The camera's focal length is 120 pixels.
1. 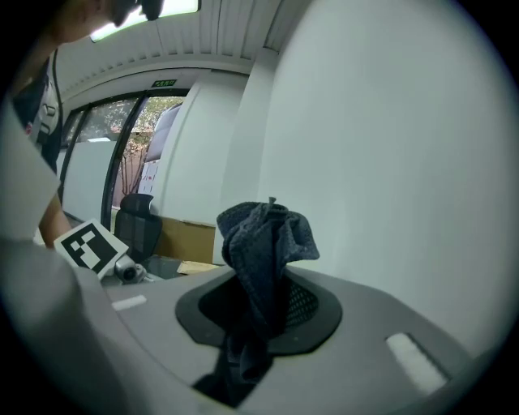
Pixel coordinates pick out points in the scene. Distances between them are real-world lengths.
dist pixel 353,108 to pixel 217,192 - 897 millimeters
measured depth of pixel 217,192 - 891 millimeters
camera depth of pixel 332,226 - 160 millimeters
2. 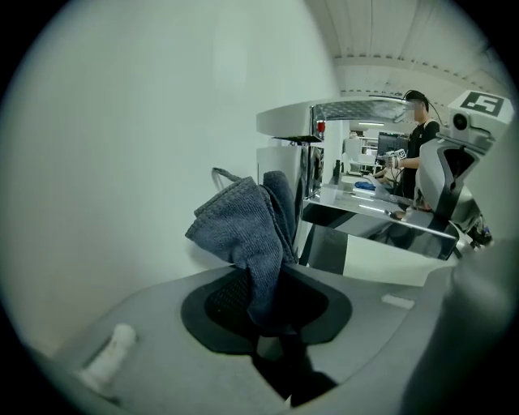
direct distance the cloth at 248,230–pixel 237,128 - 105 millimeters
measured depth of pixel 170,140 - 68 millimeters
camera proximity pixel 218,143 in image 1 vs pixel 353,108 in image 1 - pixel 353,108 in image 1
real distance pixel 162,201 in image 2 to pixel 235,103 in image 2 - 117 millimeters
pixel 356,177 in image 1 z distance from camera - 130 millimeters
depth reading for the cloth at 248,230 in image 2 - 79 millimeters
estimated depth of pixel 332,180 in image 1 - 169 millimeters
